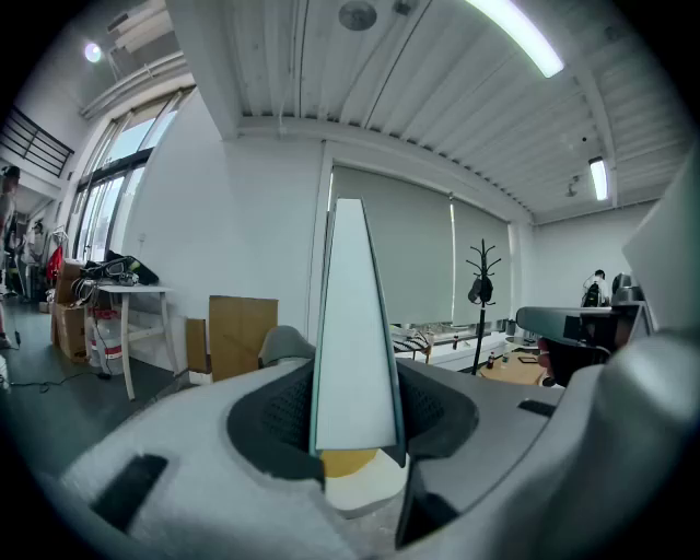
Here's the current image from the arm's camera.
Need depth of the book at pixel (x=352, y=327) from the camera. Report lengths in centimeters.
8.3
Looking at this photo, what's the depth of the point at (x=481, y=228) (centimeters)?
228.1
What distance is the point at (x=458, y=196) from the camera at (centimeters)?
211.9
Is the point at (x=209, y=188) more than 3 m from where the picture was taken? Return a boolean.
false
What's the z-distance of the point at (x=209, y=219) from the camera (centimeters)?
122.3
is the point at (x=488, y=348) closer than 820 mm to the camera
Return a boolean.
false
